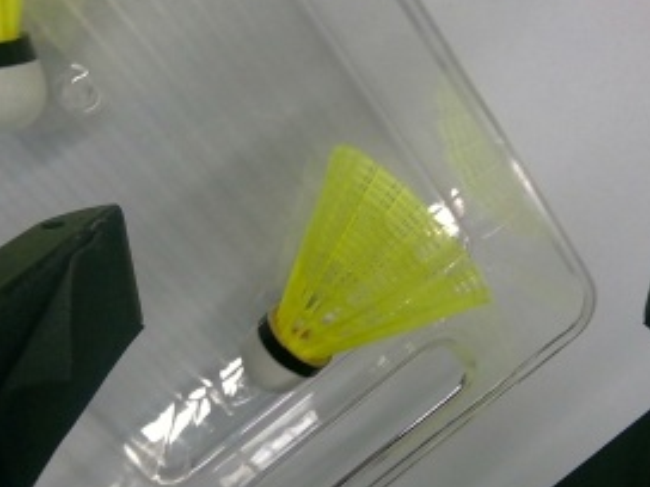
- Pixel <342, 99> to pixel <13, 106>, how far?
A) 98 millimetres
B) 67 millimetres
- A)
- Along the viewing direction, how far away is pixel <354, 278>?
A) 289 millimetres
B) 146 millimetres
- B)
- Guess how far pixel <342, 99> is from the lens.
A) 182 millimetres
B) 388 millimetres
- A)
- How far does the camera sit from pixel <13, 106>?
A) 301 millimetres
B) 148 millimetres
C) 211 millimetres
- B)
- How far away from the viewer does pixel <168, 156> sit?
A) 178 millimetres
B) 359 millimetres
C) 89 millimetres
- A)
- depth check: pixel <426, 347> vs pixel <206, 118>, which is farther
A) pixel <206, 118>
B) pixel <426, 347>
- B)
